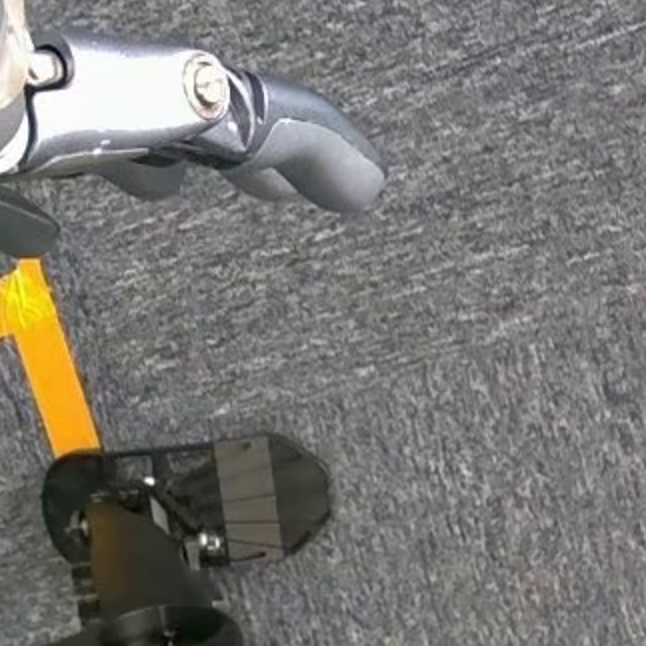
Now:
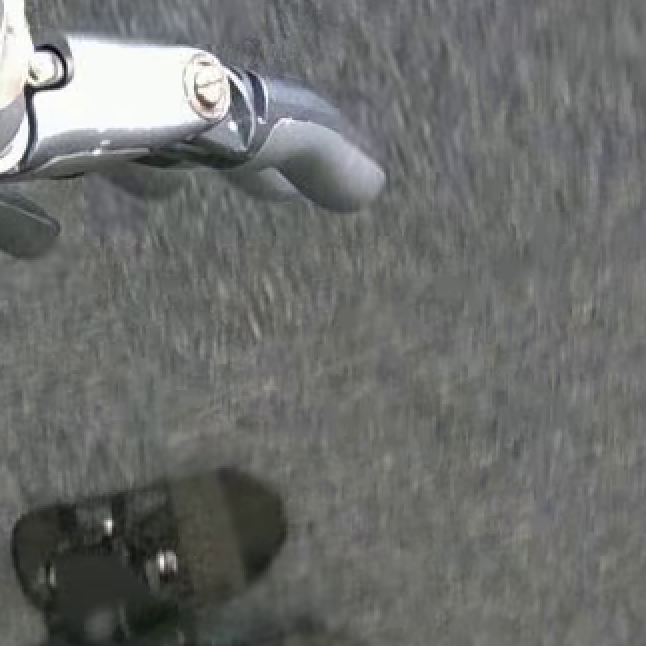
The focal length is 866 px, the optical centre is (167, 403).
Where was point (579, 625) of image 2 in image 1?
out of view
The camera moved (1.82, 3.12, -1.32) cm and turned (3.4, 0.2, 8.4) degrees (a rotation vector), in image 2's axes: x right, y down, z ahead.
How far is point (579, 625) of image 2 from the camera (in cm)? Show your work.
Same point in image 1: out of view, so can't triangulate
Depth ≈ 58.2 cm
